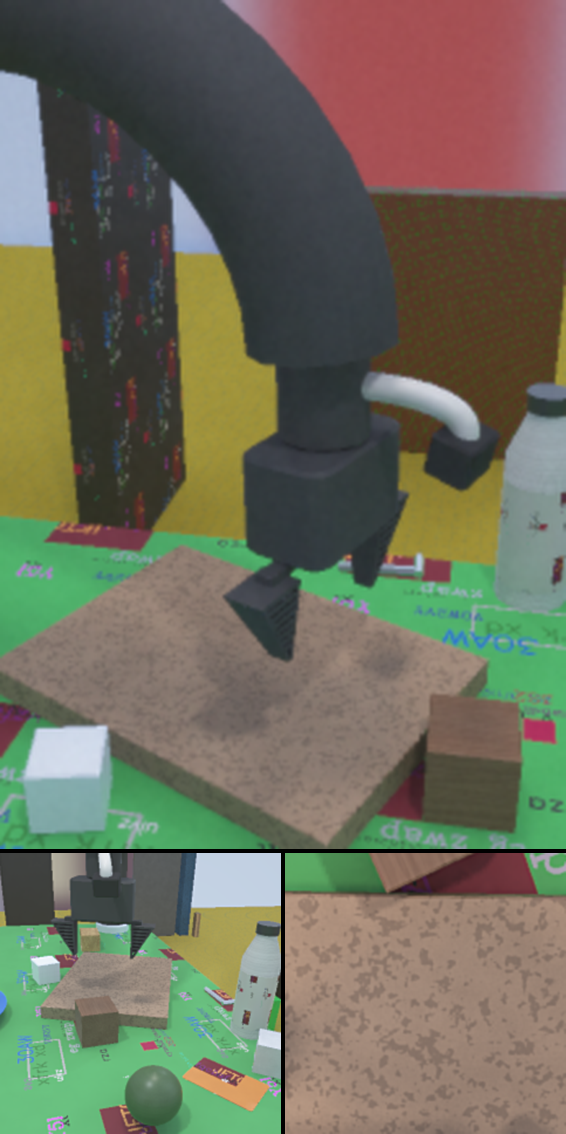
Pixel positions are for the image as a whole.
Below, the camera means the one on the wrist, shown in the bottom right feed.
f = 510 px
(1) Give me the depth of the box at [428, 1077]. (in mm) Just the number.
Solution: 178
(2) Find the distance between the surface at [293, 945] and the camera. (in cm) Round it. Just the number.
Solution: 16
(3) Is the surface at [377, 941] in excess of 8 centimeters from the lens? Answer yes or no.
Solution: Yes.
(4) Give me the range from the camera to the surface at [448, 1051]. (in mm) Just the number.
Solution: 176
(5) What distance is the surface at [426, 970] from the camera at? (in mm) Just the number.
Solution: 169
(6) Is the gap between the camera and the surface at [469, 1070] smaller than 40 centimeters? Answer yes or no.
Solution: Yes.
